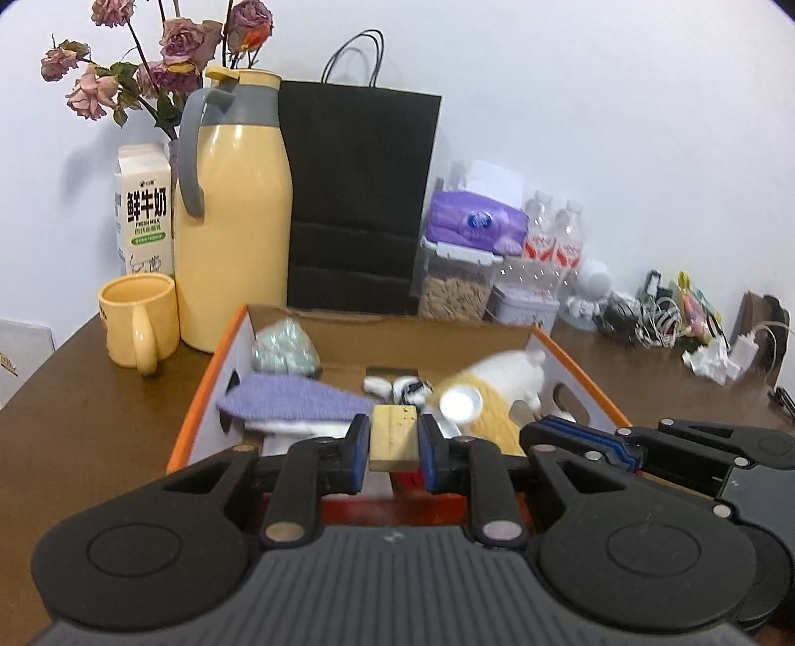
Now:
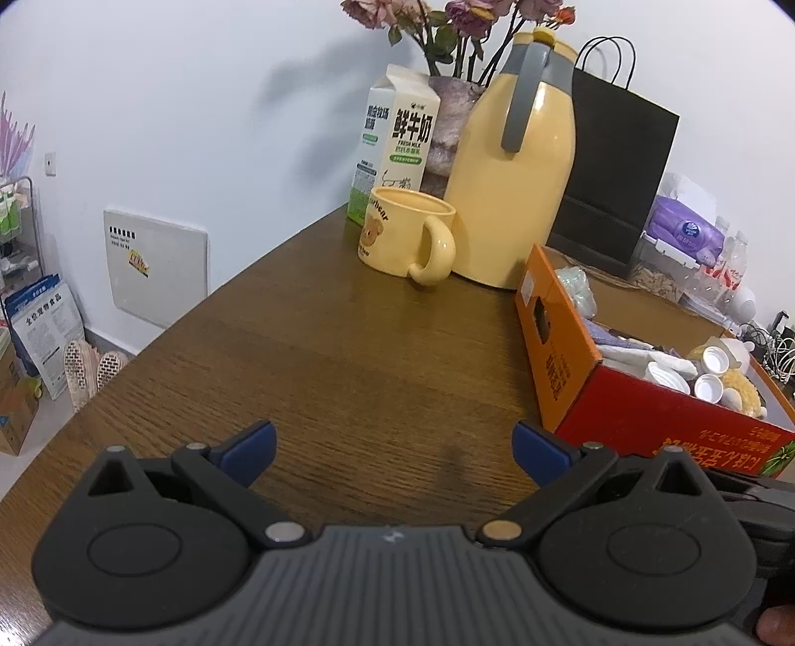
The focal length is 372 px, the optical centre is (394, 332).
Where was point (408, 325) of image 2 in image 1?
[118, 422]
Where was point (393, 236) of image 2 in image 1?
[115, 332]
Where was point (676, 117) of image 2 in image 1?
[437, 98]
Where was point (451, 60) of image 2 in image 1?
[179, 121]
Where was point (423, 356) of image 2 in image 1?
[118, 454]
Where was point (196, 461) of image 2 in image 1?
on the gripper
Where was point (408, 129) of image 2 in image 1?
[142, 209]
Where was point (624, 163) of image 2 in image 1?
[380, 170]
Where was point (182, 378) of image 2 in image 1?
out of view
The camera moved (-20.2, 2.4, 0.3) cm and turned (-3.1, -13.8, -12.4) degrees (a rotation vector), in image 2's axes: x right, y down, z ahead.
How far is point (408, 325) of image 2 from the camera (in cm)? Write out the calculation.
Same point in image 1: (118, 422)
Lens distortion: too large to triangulate
Depth by eye ≈ 31.4 cm
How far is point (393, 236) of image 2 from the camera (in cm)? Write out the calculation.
Same point in image 1: (115, 332)
Lens distortion: too large to triangulate
Depth by eye ≈ 36.5 cm
